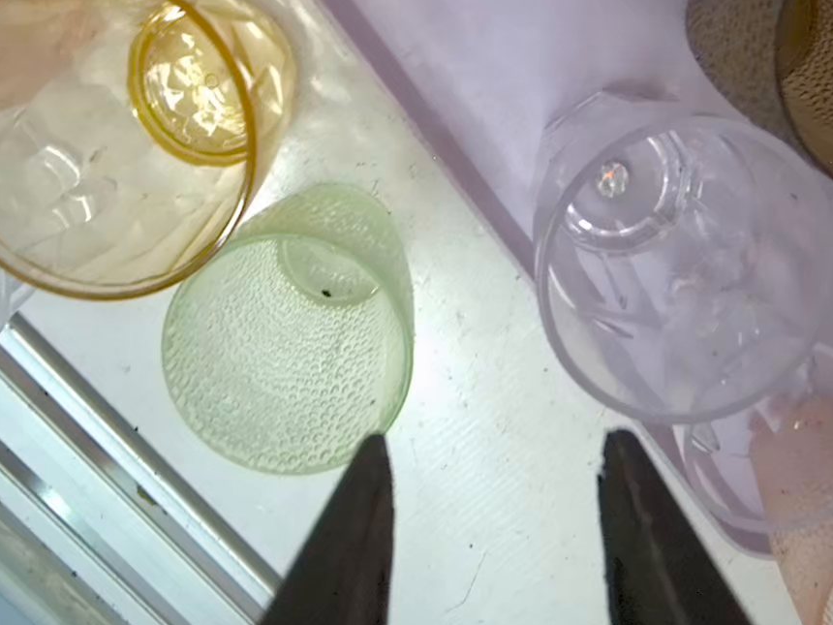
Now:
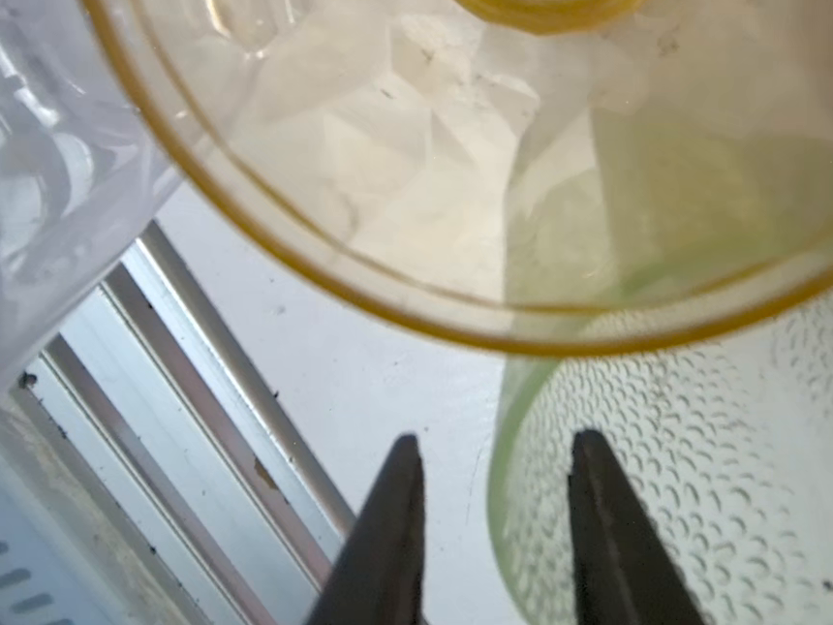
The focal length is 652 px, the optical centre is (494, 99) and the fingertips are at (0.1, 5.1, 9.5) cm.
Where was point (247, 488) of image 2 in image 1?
[133, 507]
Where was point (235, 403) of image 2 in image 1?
[113, 444]
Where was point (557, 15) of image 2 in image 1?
[237, 152]
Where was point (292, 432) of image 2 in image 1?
[153, 454]
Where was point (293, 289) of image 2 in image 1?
[133, 351]
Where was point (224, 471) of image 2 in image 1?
[113, 497]
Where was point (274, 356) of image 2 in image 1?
[129, 401]
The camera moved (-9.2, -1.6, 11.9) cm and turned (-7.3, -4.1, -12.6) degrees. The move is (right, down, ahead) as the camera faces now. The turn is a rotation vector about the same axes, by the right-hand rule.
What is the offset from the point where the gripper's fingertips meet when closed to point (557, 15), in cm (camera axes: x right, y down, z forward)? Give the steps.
Match in image 1: (237, 152)
Lens distortion: small
With the camera's turn undone = (237, 152) rotated by (7.3, 4.1, 12.6) degrees = (292, 18)
Parallax in x = 292 - 557 = -265 px
Pixels from centre = 292 - 494 = -202 px
Depth = (focal length * move right - pixels from centre * move ahead) / parallax = (652 * (-9.2) - (-202) * 11.9) / (-265) = (-5998.4 - (-2403.8)) / (-265) = -3594.6 / (-265) = 13.6 cm
Right of the camera = (x - centre x) * depth / focal length = (557 - 494) * 13.6 / 652 = 1.3 cm
Down from the camera = (y - centre y) * depth / focal length = (15 - 99) * 13.6 / 652 = -1.8 cm
Offset = (right, down, depth) - fingertips = (1.3, -1.8, 13.6) - (0.1, 5.1, 9.5) = (1.2, -6.9, 4.1) cm
Between the fingers? no
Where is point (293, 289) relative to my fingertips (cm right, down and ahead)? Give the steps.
Match in image 1: (133, 351)
Lens distortion: small
With the camera's turn undone = (133, 351) rotated by (7.3, 4.1, 12.6) degrees = (168, 180)
Parallax in x = 168 - 293 = -125 px
Pixels from centre = 168 - 494 = -326 px
Depth = (focal length * move right - pixels from centre * move ahead) / parallax = (652 * (-9.2) - (-326) * 11.9) / (-125) = (-5998.4 - (-3879.4)) / (-125) = -2119 / (-125) = 17.0 cm
Right of the camera ~ -5.2 cm
Down from the camera ~ 4.6 cm
Offset = (right, down, depth) - fingertips = (-5.2, 4.6, 17.0) - (0.1, 5.1, 9.5) = (-5.3, -0.5, 7.5) cm
Between the fingers? no
